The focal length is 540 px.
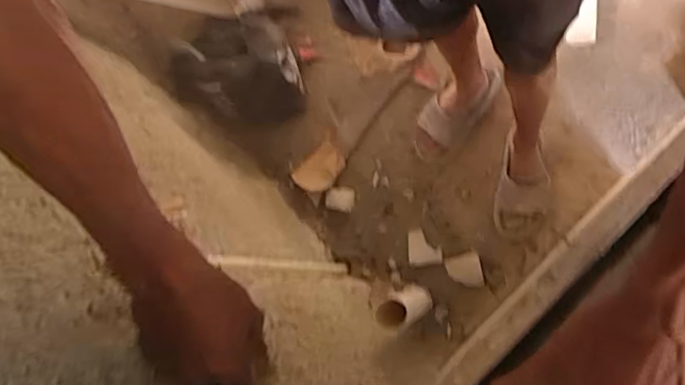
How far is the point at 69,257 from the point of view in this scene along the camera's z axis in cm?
51.6

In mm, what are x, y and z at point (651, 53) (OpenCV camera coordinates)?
(753, -342, 1196)

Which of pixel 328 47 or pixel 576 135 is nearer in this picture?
pixel 576 135

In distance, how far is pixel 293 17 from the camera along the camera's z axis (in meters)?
1.434

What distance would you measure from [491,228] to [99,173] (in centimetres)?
97.7

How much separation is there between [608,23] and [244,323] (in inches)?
47.55

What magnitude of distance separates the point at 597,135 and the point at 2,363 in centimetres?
117.0

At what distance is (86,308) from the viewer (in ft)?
1.572

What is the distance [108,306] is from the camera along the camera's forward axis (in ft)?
1.632

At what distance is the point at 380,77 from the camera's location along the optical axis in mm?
1345

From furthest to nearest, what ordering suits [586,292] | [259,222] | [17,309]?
[259,222]
[17,309]
[586,292]

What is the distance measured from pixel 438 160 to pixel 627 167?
44.9 cm

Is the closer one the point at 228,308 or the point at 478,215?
the point at 228,308

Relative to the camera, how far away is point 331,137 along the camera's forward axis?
53.75 inches

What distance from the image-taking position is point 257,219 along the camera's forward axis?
1.322 m

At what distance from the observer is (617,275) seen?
0.346 m

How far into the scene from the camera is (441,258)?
1.254 metres

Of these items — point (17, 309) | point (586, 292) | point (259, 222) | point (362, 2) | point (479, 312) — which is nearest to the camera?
point (586, 292)

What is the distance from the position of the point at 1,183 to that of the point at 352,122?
35.22 inches

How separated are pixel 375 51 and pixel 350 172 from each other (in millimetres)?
308

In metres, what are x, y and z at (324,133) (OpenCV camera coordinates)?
(-0.035, -0.147, 1.373)

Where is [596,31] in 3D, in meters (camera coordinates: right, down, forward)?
(0.621, -0.395, 1.222)

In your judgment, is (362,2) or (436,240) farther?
(436,240)
